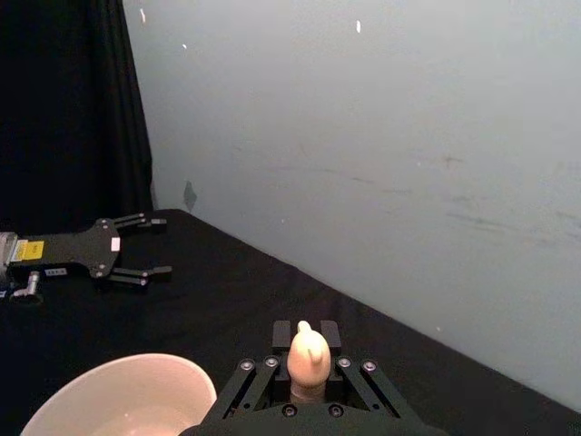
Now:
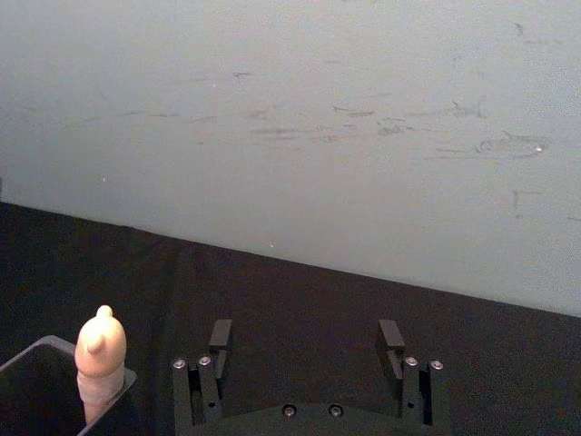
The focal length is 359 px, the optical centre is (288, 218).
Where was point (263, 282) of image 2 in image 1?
[429, 368]
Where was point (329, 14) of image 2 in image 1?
[579, 119]
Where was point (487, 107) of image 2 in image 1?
out of view
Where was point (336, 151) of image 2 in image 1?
[548, 257]
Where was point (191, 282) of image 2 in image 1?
[353, 345]
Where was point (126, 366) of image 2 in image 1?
hidden
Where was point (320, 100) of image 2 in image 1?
[542, 202]
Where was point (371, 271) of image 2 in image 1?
[563, 396]
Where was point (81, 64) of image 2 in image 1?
[293, 122]
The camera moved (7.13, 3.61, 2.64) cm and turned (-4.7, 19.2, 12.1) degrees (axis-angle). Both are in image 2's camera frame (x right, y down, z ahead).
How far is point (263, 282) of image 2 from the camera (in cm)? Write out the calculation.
Same point in image 1: (429, 368)
Lens distortion: small
Corrected for the turn = (429, 368) rotated by (4.7, -19.2, -12.1) degrees = (323, 307)
Parallax in x = 323 − 263 = 60 px
Pixels from centre = 323 − 288 = 35 px
Depth = (focal length × move right − pixels from centre × move ahead) / parallax = (359 × 7.13 − 35 × 2.64) / 60 = (2559.67 − 92.4) / 60 = 2467.27 / 60 = 41.1 cm
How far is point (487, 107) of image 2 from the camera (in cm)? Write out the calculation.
Same point in image 1: out of view, so can't triangulate
Estimated depth ≈ 29.0 cm
